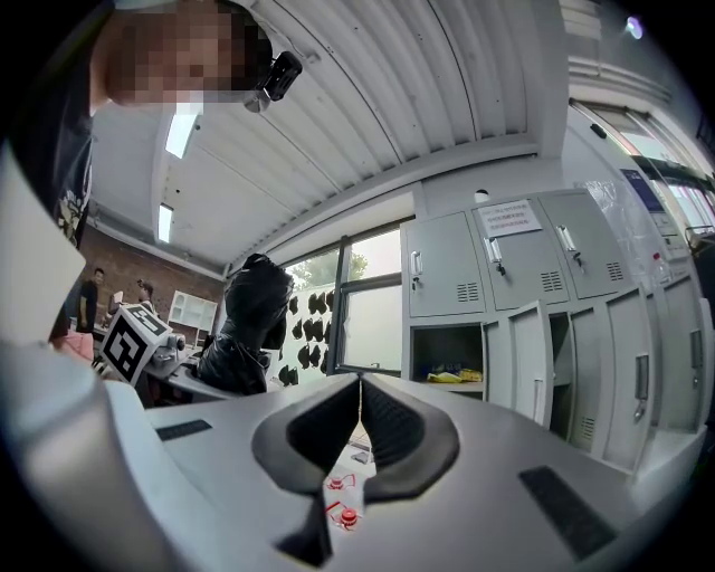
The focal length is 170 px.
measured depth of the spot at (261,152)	129 cm.
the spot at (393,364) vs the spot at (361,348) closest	The spot at (393,364).
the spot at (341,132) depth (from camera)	117 cm.
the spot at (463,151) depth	109 cm.
